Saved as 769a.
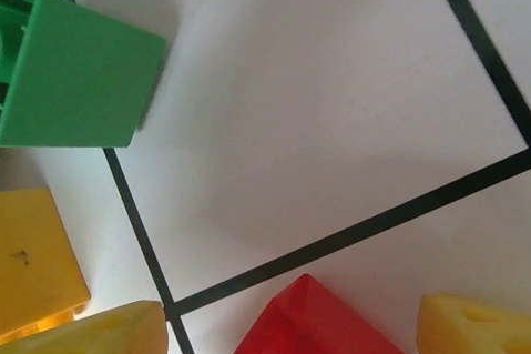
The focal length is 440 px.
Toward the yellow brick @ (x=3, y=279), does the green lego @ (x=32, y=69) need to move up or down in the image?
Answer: down
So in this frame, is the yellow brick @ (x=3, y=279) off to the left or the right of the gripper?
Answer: left
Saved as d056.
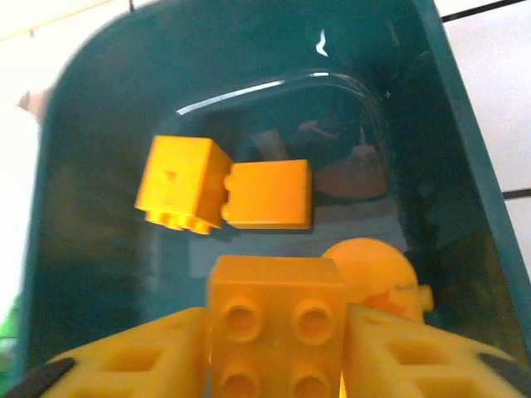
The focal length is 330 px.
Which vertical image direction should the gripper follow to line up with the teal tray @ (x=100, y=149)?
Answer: up
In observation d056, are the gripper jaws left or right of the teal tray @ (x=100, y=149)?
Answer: right
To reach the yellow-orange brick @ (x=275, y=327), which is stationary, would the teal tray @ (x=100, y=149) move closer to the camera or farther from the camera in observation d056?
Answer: closer
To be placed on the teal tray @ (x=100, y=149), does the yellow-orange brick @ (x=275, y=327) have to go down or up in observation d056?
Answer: up
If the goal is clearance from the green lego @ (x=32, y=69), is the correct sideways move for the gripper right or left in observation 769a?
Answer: right
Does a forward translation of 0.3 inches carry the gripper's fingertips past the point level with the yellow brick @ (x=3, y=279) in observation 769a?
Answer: nope
